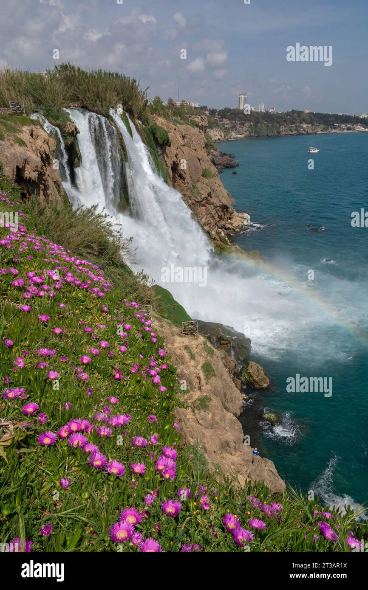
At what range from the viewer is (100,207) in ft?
56.9

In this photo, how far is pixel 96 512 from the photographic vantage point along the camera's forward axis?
2373mm

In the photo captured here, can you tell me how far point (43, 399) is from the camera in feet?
9.93

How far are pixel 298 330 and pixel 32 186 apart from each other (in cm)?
1506

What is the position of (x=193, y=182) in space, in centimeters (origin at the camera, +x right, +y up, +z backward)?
(83, 1022, -3306)

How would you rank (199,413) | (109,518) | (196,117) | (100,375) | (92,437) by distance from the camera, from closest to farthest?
(109,518) < (92,437) < (100,375) < (199,413) < (196,117)

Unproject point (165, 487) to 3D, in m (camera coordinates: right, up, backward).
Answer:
(-0.14, -1.45, -2.74)

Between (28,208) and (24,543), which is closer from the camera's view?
(24,543)

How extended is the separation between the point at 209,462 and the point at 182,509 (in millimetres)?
2473

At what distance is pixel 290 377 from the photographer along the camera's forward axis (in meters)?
16.4

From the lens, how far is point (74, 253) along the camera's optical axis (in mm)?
8625

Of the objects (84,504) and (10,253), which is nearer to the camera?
(84,504)

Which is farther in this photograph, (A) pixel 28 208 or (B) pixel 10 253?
(A) pixel 28 208

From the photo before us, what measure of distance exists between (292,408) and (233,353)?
3.62m

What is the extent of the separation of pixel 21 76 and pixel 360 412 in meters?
20.5

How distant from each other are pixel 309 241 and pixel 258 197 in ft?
65.2

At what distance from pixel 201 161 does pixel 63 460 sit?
117ft

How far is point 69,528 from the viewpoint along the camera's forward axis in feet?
7.45

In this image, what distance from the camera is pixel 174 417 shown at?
4422mm

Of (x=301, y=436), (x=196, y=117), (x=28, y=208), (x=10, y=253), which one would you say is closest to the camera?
(x=10, y=253)

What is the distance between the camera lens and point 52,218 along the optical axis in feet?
29.1

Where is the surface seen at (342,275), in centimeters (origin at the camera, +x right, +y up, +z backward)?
(1170, 146, -2688)

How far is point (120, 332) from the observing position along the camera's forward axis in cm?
478
